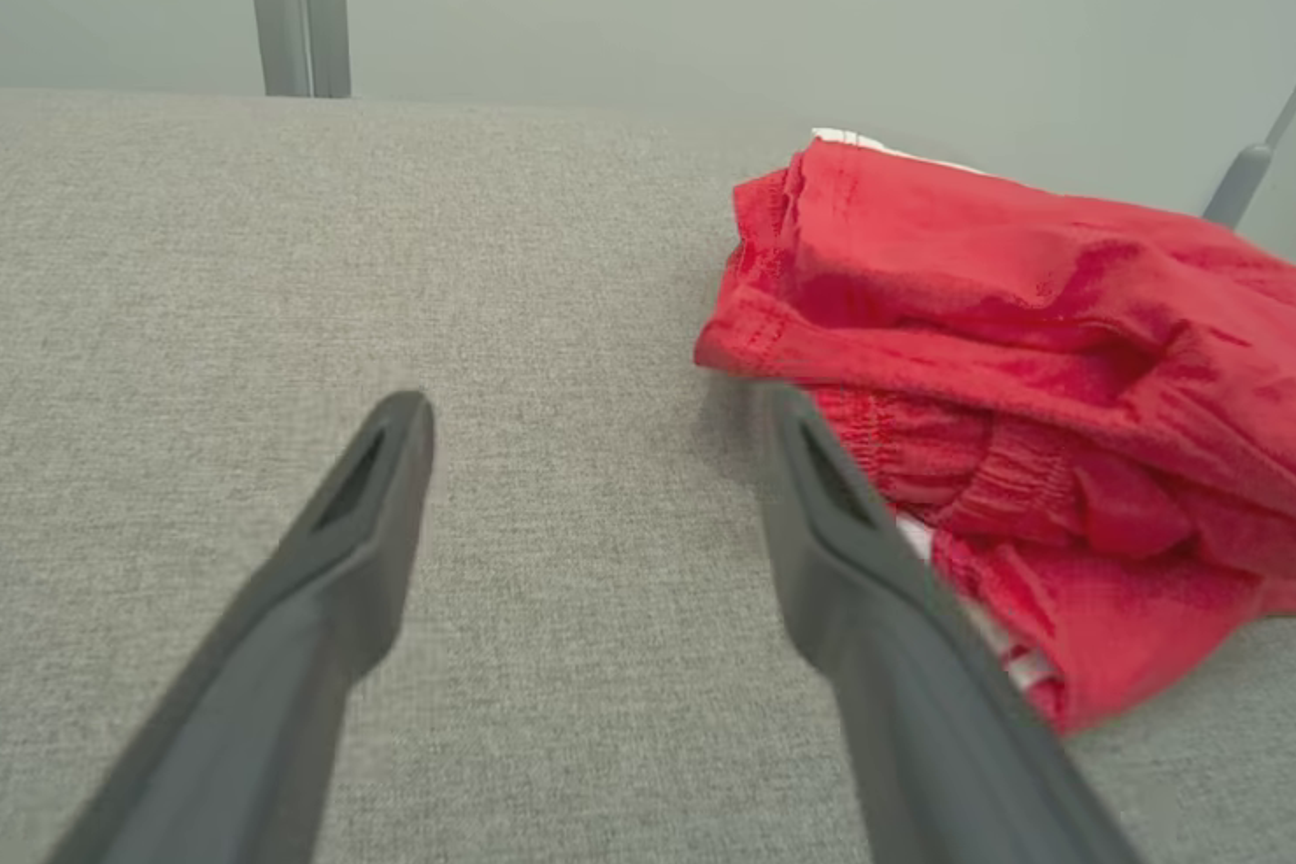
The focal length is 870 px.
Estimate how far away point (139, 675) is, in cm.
17.9
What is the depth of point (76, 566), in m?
0.195
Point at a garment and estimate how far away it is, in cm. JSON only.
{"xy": [1086, 377], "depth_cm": 19.1}
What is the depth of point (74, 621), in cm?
18.5
